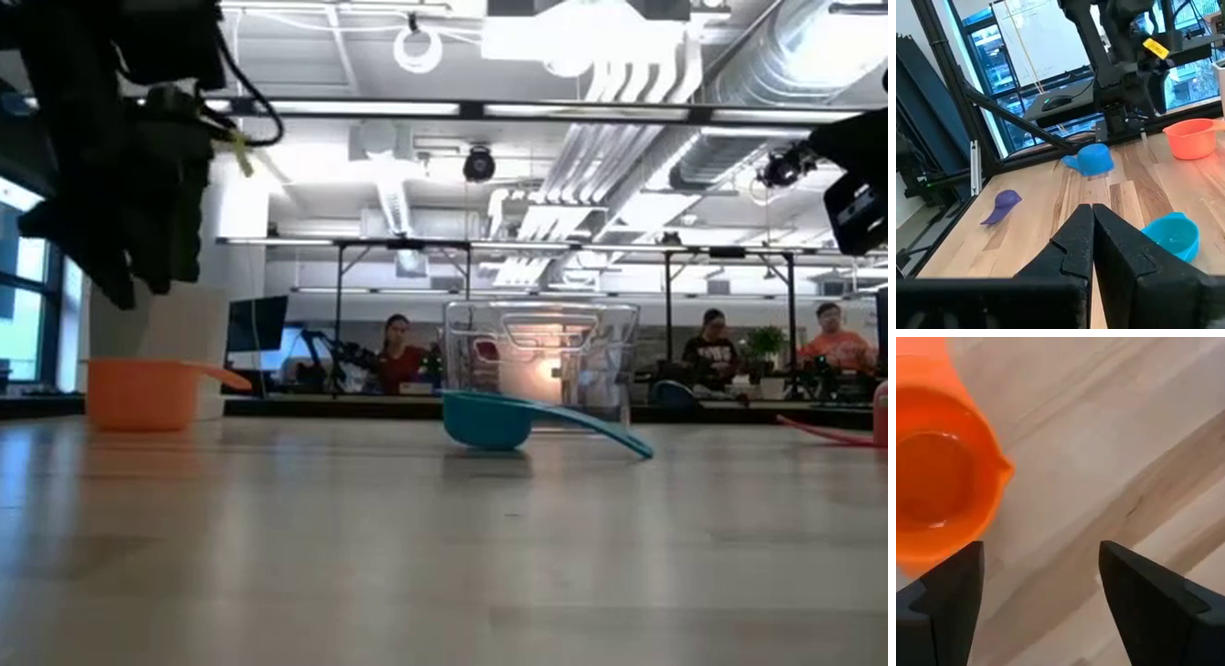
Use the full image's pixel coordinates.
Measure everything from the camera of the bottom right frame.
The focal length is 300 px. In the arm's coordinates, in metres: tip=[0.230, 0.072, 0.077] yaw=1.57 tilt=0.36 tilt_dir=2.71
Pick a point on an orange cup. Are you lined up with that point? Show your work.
Orange cup: pixel (911, 482)
Spot straight below the gripper: (1013, 528)
Offset right in the image ≈ -0.064 m
Offset up in the image ≈ 0.030 m
Image right, in the arm's axes = (cos(yaw), sin(yaw)) = (cos(1.57), sin(1.57)) = (0.001, 1.000)
Image up, in the arm's axes = (-sin(yaw), cos(yaw)) = (-1.000, 0.001)
Move = offset right × image right + offset up × image up = -0.064 × (0.001, 1.000) + 0.030 × (-1.000, 0.001) = (-0.030, -0.064) m
New position = tip + move = (0.230, 0.072) + (-0.030, -0.064) = (0.200, 0.008) m
Distance to move = √((-0.030)² + (-0.064)²) = 0.071 m
Lined up (within 0.02 m)? 0.071 ≥ 0.02, so no
